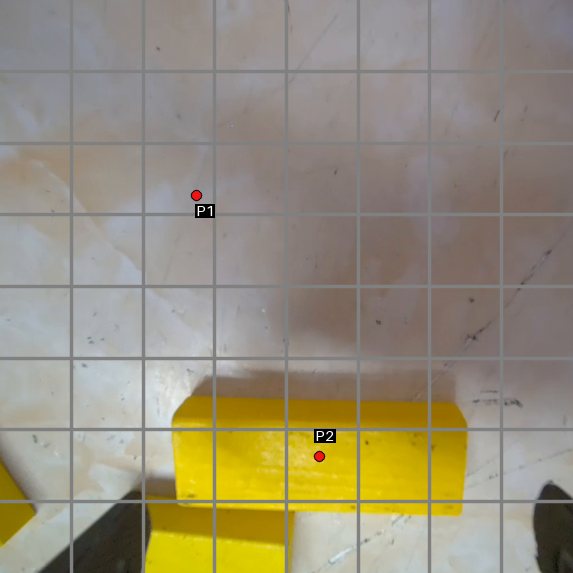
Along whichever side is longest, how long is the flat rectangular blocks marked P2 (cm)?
Roughly 9.0 cm.
